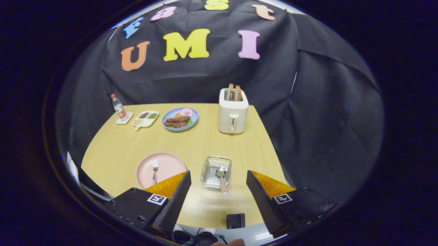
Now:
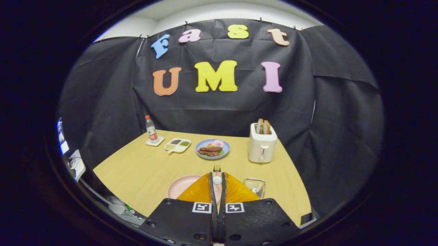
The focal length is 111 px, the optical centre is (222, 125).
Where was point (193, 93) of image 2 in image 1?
[162, 62]
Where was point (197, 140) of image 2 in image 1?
[165, 111]
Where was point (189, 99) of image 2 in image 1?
[157, 69]
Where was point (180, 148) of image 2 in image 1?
[147, 121]
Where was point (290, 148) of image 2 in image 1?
[266, 117]
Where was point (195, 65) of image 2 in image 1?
[164, 36]
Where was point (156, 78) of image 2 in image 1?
[124, 56]
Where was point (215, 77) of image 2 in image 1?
[184, 45]
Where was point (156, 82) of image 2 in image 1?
[124, 59]
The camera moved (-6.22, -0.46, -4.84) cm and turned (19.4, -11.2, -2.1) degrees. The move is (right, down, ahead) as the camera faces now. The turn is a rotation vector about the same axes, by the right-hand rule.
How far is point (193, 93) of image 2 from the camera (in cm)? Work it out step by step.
Match in image 1: (162, 62)
Lens distortion: too large to triangulate
Estimated depth ≈ 85.6 cm
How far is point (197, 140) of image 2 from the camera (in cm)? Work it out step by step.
Match in image 1: (165, 111)
Lens distortion: too large to triangulate
Estimated depth ≈ 75.9 cm
